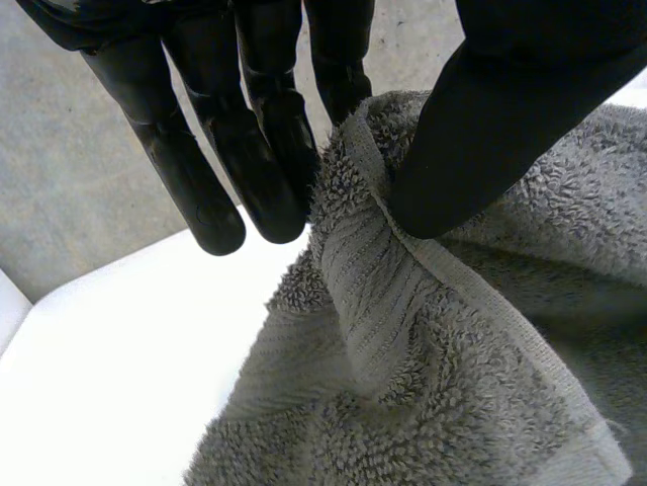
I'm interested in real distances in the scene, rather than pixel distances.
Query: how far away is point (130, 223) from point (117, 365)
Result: Approximately 30.9 cm.
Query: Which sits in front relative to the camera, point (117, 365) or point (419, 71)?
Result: Point (117, 365).
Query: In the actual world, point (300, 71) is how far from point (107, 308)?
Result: Approximately 43.4 cm.
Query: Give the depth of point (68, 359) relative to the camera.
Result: Approximately 40.7 cm.
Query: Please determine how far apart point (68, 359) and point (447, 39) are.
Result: Approximately 71.5 cm.
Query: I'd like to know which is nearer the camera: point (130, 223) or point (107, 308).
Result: Point (107, 308).
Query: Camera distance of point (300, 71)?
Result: Approximately 61.2 cm.
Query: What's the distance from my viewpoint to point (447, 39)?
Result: Approximately 66.9 cm.
